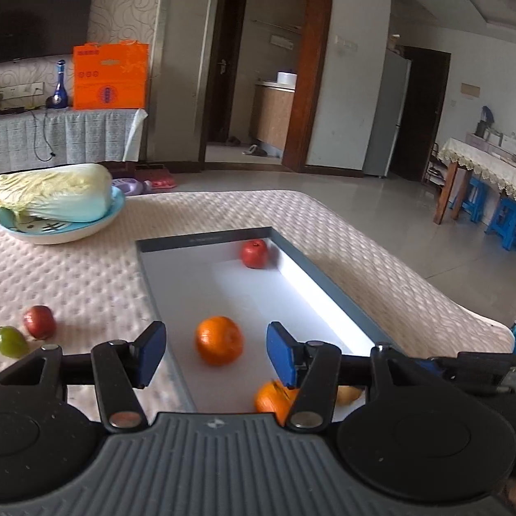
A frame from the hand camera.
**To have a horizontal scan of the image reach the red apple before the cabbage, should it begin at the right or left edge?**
Right.

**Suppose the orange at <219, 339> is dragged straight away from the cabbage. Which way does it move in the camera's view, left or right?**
Right.

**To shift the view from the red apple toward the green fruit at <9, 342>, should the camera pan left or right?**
Left.

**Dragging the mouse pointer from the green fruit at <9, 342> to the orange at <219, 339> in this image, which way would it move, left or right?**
Right.

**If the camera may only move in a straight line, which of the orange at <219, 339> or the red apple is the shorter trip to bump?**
The orange.

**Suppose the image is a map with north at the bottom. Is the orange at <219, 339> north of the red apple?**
Yes.

